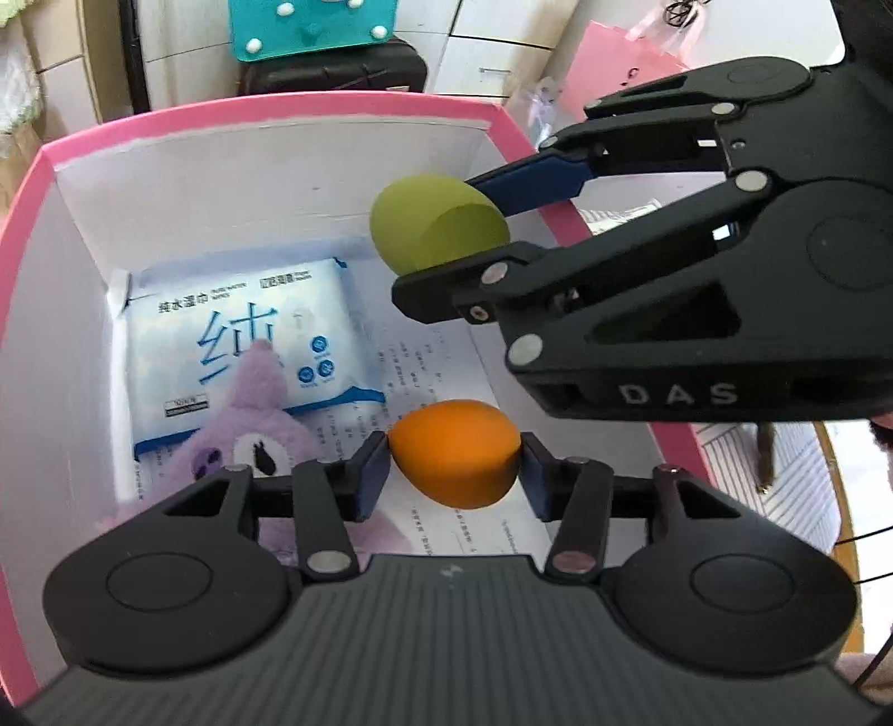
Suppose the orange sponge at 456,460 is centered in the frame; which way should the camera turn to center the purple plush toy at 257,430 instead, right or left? left
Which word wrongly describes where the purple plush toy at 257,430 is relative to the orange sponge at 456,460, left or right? right
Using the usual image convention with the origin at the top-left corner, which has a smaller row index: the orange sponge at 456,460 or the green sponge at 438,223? the green sponge
